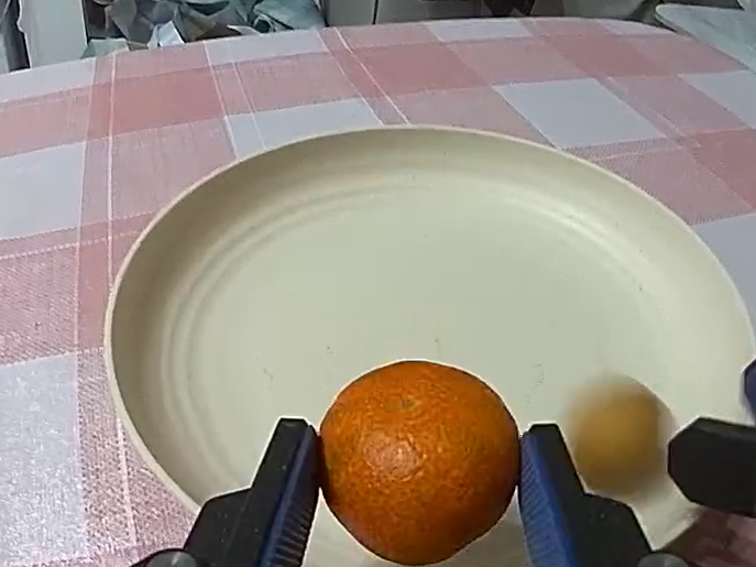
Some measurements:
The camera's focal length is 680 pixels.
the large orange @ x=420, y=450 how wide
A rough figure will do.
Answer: 4 centimetres or so.
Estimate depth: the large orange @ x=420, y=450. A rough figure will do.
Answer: 11 centimetres from the camera.
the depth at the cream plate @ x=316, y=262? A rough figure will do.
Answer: The camera is 24 centimetres from the cream plate @ x=316, y=262.
